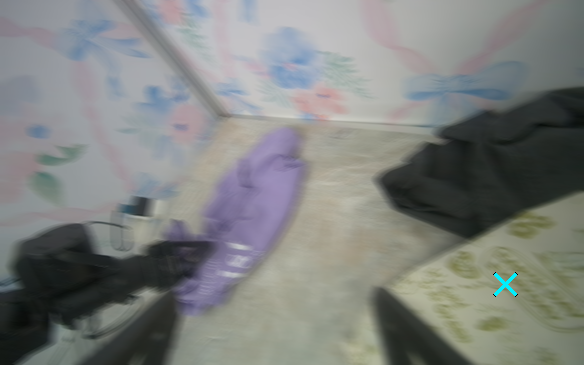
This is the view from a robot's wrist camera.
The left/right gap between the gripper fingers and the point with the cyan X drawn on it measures 24 centimeters to the right.
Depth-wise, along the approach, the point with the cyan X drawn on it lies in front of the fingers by 8 centimeters.
